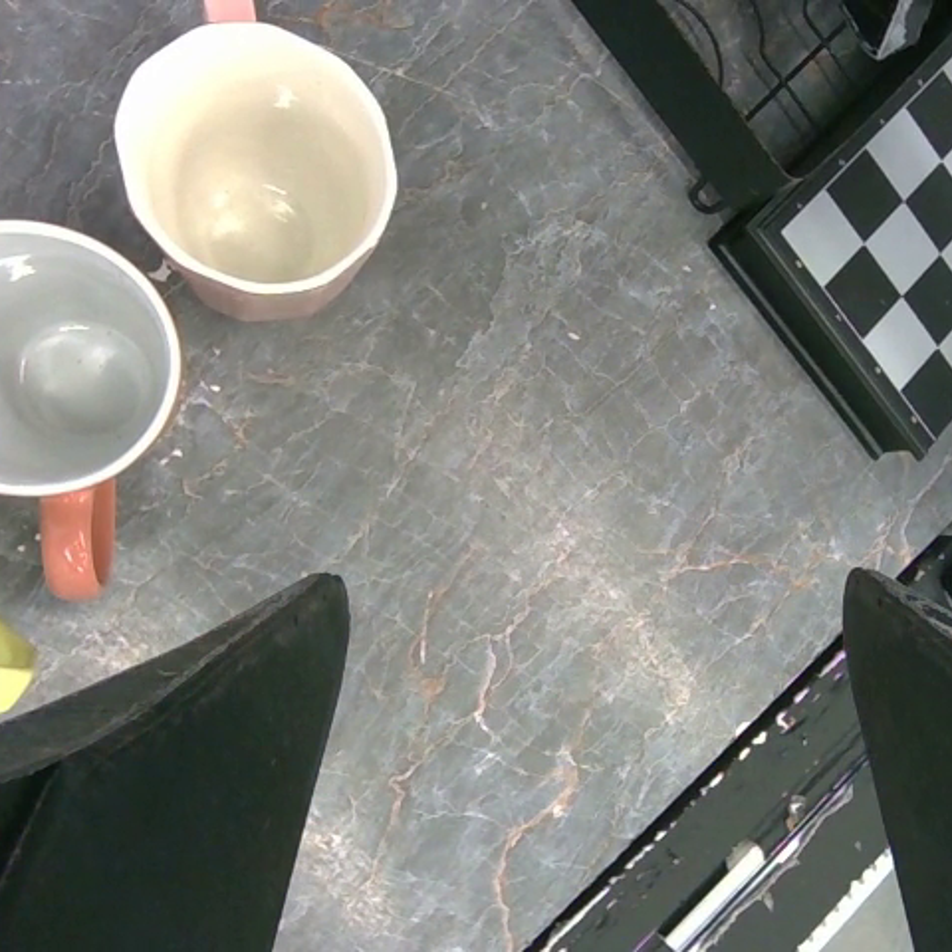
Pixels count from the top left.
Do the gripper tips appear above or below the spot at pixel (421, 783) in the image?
Above.
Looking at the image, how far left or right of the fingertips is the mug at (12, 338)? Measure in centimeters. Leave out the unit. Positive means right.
-21.6
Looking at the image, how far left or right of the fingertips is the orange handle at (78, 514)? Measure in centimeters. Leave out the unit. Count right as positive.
-16.7
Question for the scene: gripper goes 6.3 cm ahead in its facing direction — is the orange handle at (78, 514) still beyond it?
Yep.
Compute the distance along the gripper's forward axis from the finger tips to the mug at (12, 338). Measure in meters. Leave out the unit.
0.162
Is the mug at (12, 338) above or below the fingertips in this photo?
Above.
